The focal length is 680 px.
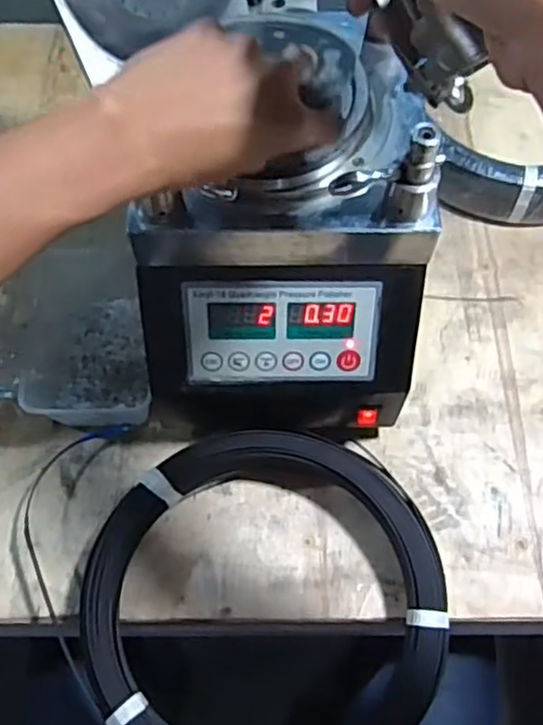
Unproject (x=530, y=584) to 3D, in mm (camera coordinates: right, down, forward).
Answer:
(233, 199, 596)

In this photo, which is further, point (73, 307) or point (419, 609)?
point (73, 307)

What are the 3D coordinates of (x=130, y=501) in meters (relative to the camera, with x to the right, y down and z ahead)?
(-0.122, 0.121, 0.580)

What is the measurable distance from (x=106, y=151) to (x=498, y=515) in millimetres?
479

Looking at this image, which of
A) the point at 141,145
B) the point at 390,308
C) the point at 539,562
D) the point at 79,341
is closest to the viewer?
the point at 141,145

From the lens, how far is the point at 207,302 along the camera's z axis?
53.0 cm

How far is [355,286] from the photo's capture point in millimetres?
525

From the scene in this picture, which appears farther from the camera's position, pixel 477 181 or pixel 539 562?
pixel 477 181

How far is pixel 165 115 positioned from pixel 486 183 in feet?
1.588

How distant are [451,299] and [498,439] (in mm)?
165

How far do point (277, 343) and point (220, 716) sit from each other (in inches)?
38.24

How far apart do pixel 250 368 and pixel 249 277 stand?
0.079 meters

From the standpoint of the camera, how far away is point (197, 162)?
14.23 inches

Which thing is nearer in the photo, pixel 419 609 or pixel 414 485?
pixel 419 609

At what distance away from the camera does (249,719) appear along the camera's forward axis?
4.031 ft

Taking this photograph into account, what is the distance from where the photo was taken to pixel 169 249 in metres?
0.687

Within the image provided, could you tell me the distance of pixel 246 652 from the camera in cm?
125.4

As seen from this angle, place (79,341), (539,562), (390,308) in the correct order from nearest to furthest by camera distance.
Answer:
(390,308) → (539,562) → (79,341)

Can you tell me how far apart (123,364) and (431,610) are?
1.222 ft

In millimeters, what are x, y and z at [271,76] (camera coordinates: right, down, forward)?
(0, -150, 373)

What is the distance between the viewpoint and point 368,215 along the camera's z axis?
1.592 feet

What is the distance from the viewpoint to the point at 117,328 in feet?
2.303

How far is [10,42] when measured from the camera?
93.1 cm
